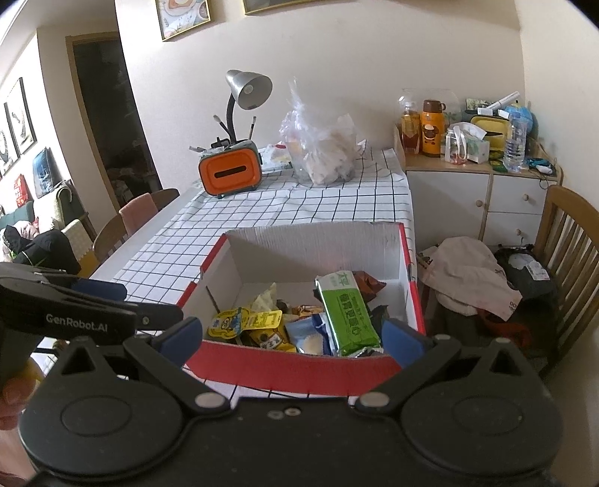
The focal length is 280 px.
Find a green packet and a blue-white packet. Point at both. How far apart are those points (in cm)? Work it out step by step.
Green packet: at (350, 314), depth ≈ 29.8 cm
Blue-white packet: at (310, 337), depth ≈ 31.8 cm
Offset across the image ≈ 5.2 cm
Depth offset = 31.8 - 29.8 = 2.0 cm
Straight-line distance = √(offset across the image² + depth offset²) = √(5.2² + 2.0²) = 5.6 cm
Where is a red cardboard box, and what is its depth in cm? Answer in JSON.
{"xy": [292, 365], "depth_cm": 25.4}
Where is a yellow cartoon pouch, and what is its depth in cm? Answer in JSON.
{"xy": [228, 321], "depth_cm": 36.6}
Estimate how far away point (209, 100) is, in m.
1.10
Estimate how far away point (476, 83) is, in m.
0.76
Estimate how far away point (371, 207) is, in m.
0.64
